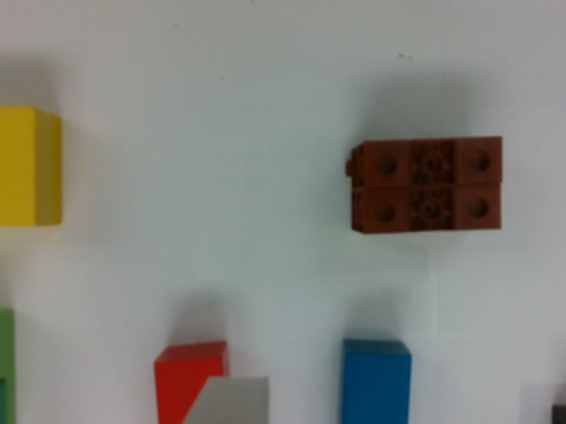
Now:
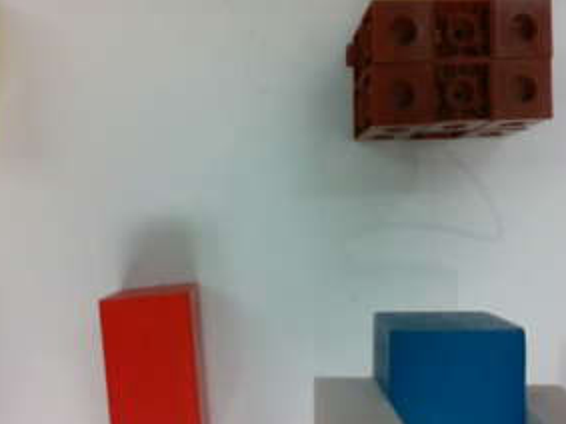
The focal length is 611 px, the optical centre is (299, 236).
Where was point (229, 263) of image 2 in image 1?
[251, 326]
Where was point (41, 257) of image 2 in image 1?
[106, 320]
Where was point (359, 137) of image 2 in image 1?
[355, 230]
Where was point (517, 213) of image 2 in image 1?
[480, 289]
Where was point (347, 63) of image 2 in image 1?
[346, 173]
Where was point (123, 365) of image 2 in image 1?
[171, 410]
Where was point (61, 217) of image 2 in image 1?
[121, 289]
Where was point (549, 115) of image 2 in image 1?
[498, 225]
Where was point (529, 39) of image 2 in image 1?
[483, 169]
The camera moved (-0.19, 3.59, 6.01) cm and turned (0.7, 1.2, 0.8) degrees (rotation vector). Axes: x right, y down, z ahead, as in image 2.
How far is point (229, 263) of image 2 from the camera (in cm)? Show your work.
In image 1: (251, 326)
Lens distortion: small
Without the rotation = (251, 326) rotated by (-0.7, -1.2, -0.8) degrees = (239, 335)
Parallax in y = 335 - 263 = 72 px
Pixels from centre = 335 - 236 = 99 px
Depth = (focal length × move down - pixels from centre × move ahead) / parallax = (611 × 3.59 - 99 × 6.01) / 72 = (2193.49 - 594.99) / 72 = 1598.5 / 72 = 22.2 cm
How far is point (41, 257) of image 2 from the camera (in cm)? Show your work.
In image 1: (106, 320)
Lens distortion: small
Without the rotation = (106, 320) rotated by (-0.7, -1.2, -0.8) degrees = (93, 331)
Parallax in y = 331 - 257 = 74 px
Pixels from centre = 331 - 236 = 95 px
Depth = (focal length × move down - pixels from centre × move ahead) / parallax = (611 × 3.59 - 95 × 6.01) / 74 = (2193.49 - 570.95) / 74 = 1622.54 / 74 = 21.9 cm
